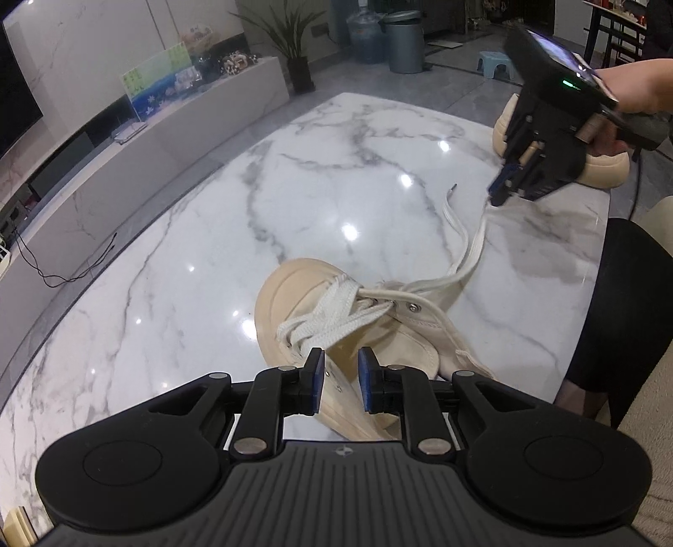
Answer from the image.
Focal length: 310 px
[request] Along the viewing direction, how far away is the surface at [176, 157], in inches? Format: JSON
[reply] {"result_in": 50.9}
[request] Along the viewing direction, how far away is the surface at [329, 60], in inches? Format: JSON
[reply] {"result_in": 75.1}
[request] Along the viewing direction, how far away is the surface at [303, 354], in inches? Format: JSON
[reply] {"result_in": 7.8}
[request] Along the viewing direction, how far away is the surface at [149, 107], in inches? Format: JSON
[reply] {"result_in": 47.2}
[request] Along the viewing direction, how far away is the surface at [478, 242], in inches? Format: JSON
[reply] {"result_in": 12.8}
[request] Along the viewing direction, how far away is the surface at [346, 221], in inches? Format: JSON
[reply] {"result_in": 14.8}
[request] The surface at [149, 107] to the surface at [478, 242], how far, in inches? Format: JSON
[reply] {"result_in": 65.3}
[request] depth from camera for the surface at [463, 35]
[inches] Format: JSON
[reply] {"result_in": 93.5}
